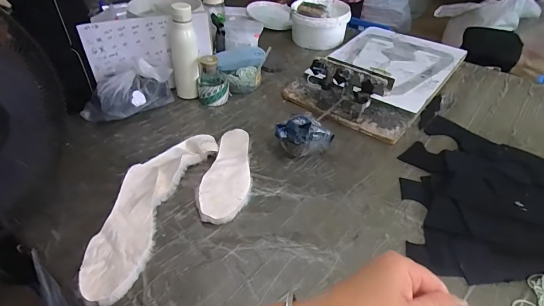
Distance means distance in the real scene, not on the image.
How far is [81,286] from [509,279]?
2.184 feet

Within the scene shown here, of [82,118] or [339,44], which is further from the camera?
[339,44]

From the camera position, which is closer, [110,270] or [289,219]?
[110,270]

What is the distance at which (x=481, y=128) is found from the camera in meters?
0.859

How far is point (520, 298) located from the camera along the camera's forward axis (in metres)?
0.521

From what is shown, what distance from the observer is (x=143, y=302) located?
20.28 inches

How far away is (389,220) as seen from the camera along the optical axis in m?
0.640

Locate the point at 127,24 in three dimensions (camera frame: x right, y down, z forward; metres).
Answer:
(-0.360, -0.320, 0.855)

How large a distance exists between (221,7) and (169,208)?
718 mm

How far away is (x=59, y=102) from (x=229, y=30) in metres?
0.523

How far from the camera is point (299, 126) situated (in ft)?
2.306

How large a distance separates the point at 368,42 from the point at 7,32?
102.1cm

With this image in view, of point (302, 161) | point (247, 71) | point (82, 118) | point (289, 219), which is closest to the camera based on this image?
point (289, 219)

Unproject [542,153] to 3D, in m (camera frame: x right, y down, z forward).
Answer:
(0.617, 0.001, 0.782)

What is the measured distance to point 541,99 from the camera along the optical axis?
957mm

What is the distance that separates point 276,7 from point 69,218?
116.6 centimetres

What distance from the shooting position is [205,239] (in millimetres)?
602

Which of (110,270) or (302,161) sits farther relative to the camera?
(302,161)

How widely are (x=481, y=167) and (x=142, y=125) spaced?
0.782 m

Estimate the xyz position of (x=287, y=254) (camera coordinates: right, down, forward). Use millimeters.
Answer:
(26, 172, 581)

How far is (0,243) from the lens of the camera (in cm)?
73.0

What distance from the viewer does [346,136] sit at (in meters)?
0.840

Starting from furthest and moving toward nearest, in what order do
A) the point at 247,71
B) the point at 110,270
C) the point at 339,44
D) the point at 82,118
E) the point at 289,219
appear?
the point at 339,44
the point at 247,71
the point at 82,118
the point at 289,219
the point at 110,270
